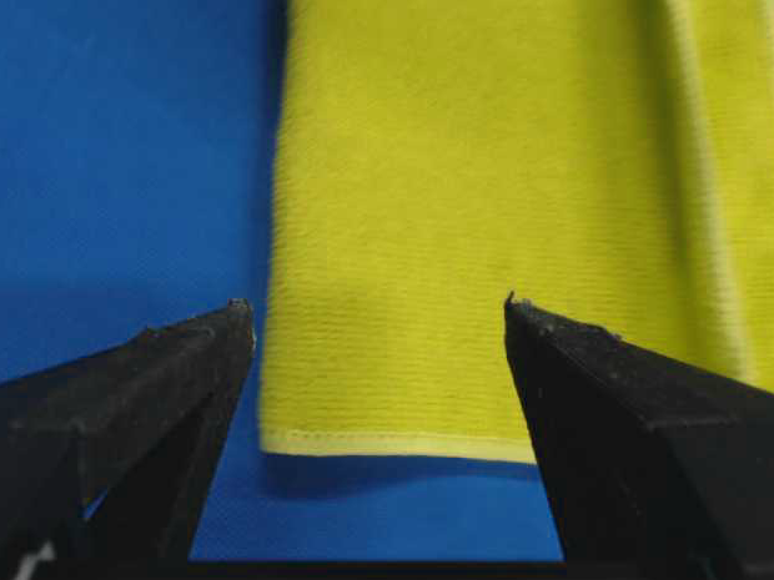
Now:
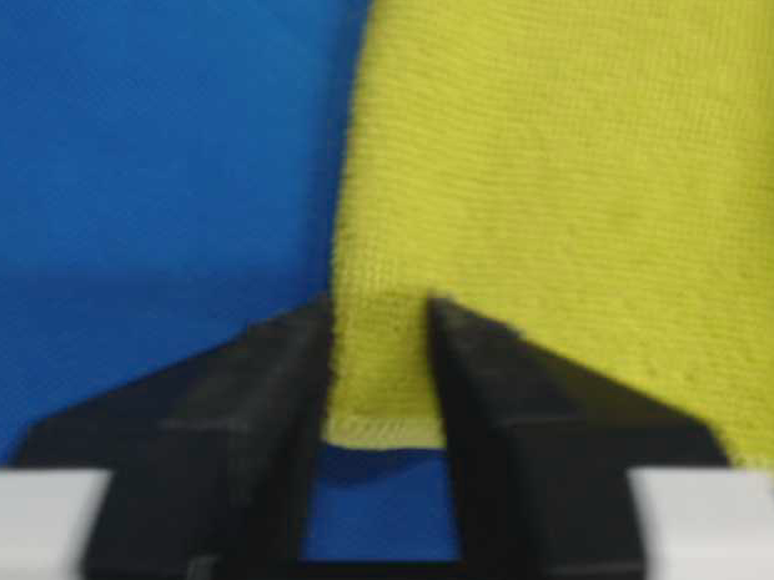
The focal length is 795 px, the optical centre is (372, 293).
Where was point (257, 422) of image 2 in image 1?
on the gripper
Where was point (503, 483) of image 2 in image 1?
on the gripper
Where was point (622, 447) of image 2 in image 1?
on the gripper
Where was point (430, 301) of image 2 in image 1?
moved
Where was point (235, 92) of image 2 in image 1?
[175, 193]
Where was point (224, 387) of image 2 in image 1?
on the gripper
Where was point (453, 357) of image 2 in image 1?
on the gripper
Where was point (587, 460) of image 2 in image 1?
on the gripper
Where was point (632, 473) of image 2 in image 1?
on the gripper
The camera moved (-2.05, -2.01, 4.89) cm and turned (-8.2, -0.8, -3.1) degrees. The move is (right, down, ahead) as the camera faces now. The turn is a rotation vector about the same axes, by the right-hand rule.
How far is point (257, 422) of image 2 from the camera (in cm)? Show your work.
Match in image 1: it moves with the camera, so can't triangulate
Estimated depth ≈ 9.1 cm
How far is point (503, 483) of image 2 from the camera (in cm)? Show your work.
Match in image 1: it moves with the camera, so can't triangulate
Estimated depth ≈ 9.0 cm
